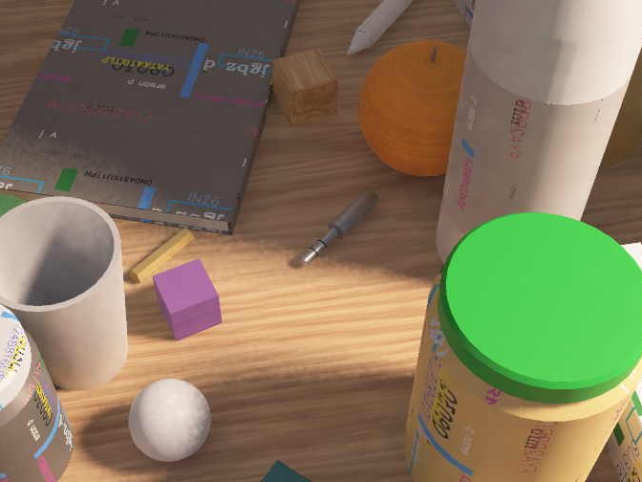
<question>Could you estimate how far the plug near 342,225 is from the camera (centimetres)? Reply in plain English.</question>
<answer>56.1 centimetres from the camera.</answer>
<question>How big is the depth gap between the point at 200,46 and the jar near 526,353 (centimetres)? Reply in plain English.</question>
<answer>The point at 200,46 is farther by 29.1 centimetres.</answer>
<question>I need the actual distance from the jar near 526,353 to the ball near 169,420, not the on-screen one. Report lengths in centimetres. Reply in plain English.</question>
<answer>It's about 18.2 centimetres.</answer>
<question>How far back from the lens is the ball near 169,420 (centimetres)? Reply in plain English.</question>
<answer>Approximately 45.6 centimetres.</answer>
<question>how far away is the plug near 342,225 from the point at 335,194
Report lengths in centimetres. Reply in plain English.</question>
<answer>Straight line: 3.4 centimetres.</answer>
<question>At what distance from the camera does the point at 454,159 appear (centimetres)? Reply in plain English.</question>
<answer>About 50.0 centimetres from the camera.</answer>
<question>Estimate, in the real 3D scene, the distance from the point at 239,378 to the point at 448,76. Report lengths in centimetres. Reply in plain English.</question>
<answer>My estimate is 20.3 centimetres.</answer>
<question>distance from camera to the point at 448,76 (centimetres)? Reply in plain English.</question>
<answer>The camera is 54.6 centimetres from the point at 448,76.</answer>
